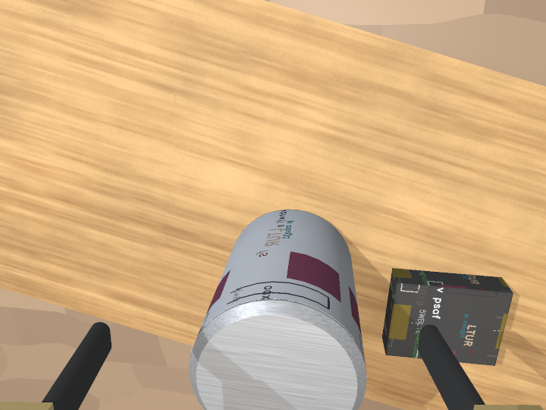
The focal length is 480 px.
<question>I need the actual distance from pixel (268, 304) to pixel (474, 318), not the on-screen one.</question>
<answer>15.2 centimetres</answer>
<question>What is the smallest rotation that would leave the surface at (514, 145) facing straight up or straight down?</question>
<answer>0°</answer>
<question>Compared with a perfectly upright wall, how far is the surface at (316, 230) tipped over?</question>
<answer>0°</answer>
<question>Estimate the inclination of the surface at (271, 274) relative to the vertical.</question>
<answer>0°</answer>
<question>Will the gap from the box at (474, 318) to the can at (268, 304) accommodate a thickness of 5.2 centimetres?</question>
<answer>No</answer>
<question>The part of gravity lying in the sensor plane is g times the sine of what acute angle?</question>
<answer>21°</answer>
